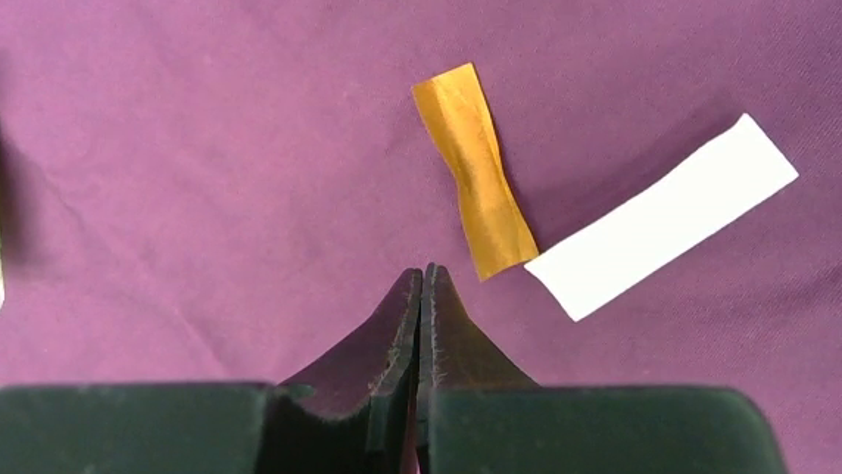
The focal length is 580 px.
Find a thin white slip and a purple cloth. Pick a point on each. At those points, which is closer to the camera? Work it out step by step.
Thin white slip: at (739, 170), depth ≈ 14.8 cm
Purple cloth: at (209, 27), depth ≈ 18.1 cm
Comparison: 14.8 < 18.1
Answer: thin white slip
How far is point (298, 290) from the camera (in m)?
0.201
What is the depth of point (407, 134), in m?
0.173
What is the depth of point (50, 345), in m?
0.246
